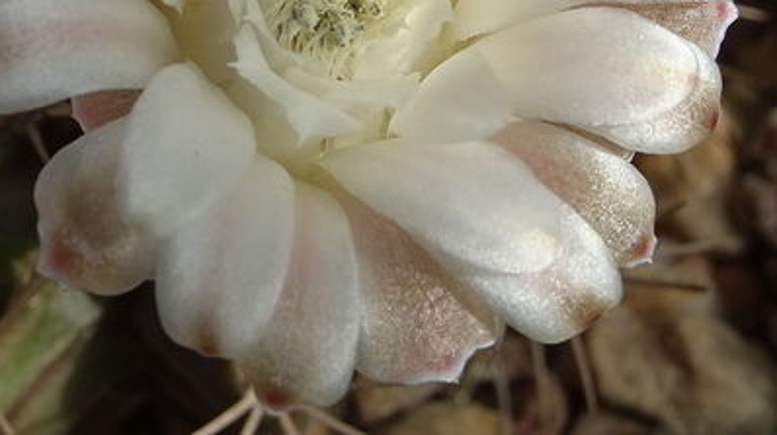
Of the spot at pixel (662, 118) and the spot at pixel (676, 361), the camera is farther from the spot at pixel (676, 361).
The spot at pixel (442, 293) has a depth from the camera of 10 centimetres.
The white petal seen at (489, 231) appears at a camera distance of 9 centimetres.
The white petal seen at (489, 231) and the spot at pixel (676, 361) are 6 centimetres apart.
